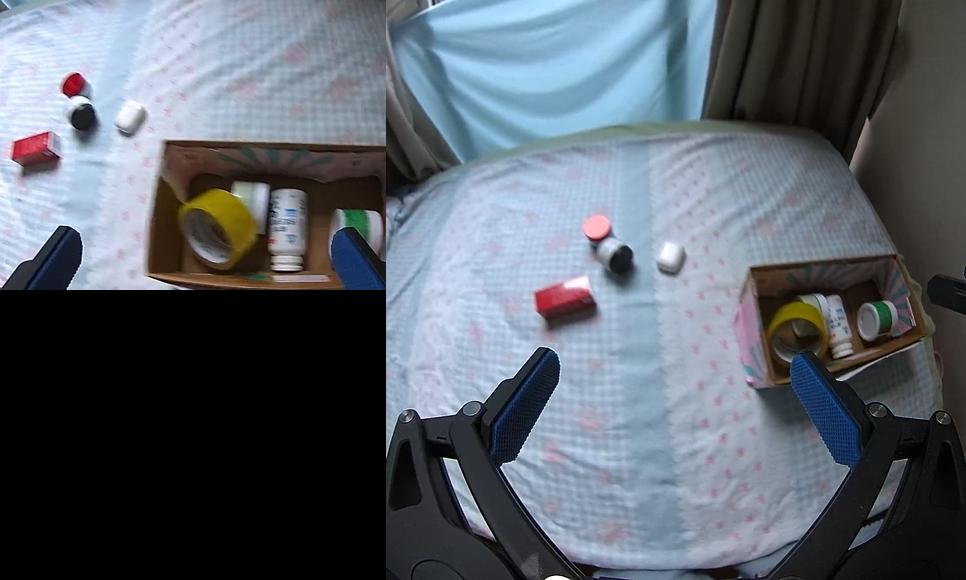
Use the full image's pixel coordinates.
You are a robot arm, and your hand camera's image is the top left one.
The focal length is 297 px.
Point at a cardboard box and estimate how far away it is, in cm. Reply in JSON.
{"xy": [156, 237], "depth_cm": 34.0}
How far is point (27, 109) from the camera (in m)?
0.59
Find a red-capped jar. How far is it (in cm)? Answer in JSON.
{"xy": [74, 84], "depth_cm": 54.0}
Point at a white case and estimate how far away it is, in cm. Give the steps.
Position in the image: (129, 117)
Endpoints: (122, 133), (139, 103)
Span in the image = sqrt((139 - 122)^2 + (133 - 103)^2) = 34 px
Real span ≈ 6.1 cm
Depth = focal length * real span / span in the image = 297 * 6.1 / 34 = 53.3 cm
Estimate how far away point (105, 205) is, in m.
0.46
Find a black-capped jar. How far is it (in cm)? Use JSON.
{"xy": [81, 114], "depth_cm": 50.4}
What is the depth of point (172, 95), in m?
0.53
